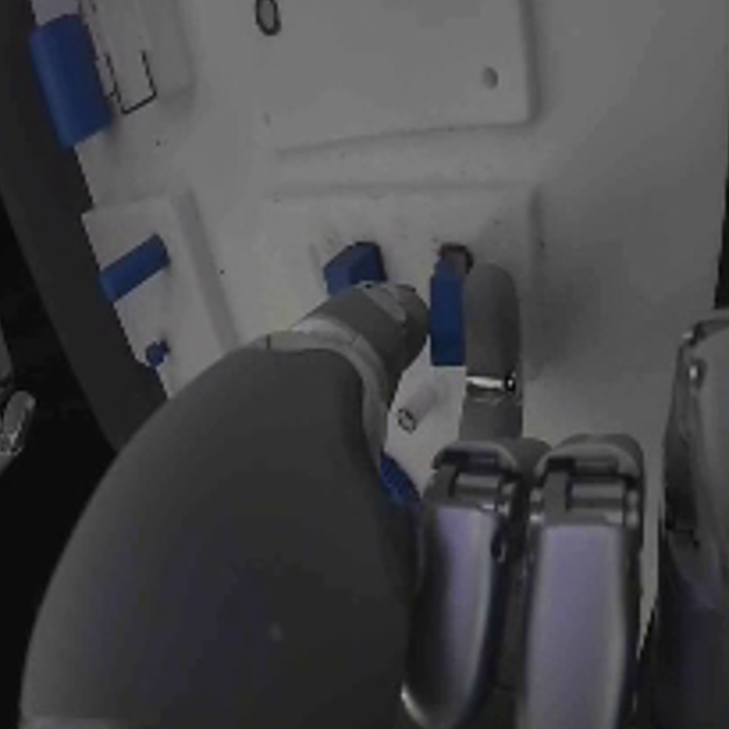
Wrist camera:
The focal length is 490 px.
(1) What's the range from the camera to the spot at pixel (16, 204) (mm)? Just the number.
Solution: 517
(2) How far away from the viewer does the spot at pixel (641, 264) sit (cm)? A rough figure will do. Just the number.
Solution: 12
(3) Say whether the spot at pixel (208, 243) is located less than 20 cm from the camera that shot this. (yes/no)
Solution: No.
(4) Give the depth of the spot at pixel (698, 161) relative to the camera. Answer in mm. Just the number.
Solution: 98
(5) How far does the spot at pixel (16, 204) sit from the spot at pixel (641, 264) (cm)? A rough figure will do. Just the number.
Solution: 67
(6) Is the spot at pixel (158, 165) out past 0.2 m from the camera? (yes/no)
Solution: Yes.
